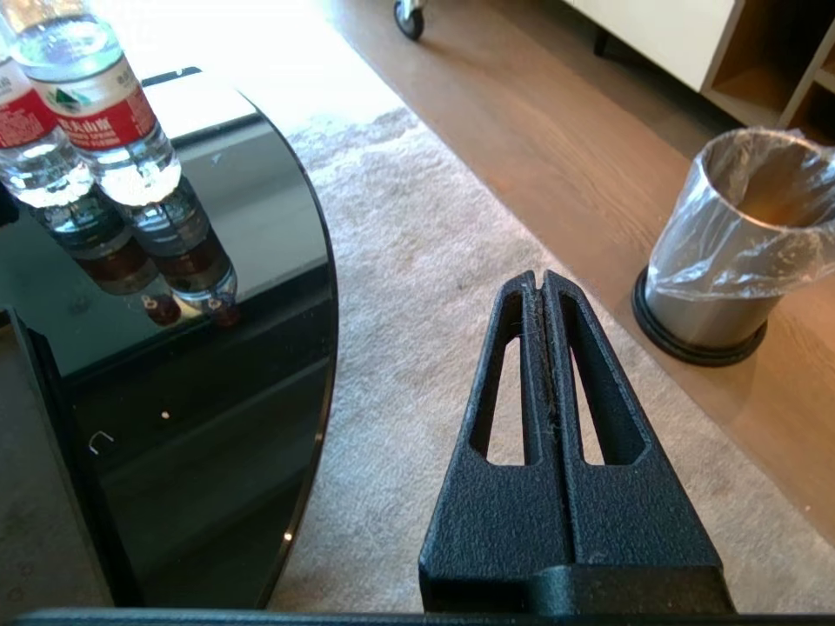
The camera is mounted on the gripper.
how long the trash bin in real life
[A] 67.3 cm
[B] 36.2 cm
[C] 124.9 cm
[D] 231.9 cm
B

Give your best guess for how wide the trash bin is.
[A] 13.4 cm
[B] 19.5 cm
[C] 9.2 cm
B

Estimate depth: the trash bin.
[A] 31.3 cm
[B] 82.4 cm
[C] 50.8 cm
B

